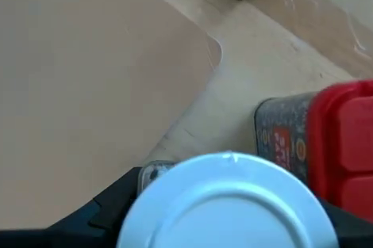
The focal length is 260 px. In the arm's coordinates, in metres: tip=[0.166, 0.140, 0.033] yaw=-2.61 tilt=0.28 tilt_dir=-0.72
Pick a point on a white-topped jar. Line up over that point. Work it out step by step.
White-topped jar: pixel (231, 214)
Going straight down, the gripper lands at: (198, 177)
Error right in the image ≈ 0.006 m
Error up in the image ≈ 0.007 m, ignoring height (the point only appears below the landing spot because of the viewpoint)
Image right, in the arm's axes = (cos(yaw), sin(yaw)) = (cos(-2.61), sin(-2.61)) = (-0.862, -0.507)
Image up, in the arm's axes = (-sin(yaw), cos(yaw)) = (0.507, -0.862)
Move = error right × image right + error up × image up = 0.006 × (-0.862, -0.507) + 0.007 × (0.507, -0.862) = (-0.002, -0.009) m
New position = tip + move = (0.166, 0.140) + (-0.002, -0.009) = (0.164, 0.131) m
Length of the move = √((-0.002)² + (-0.009)²) = 0.009 m
Already lined up (within 0.02 m)? 0.009 < 0.02, so yes
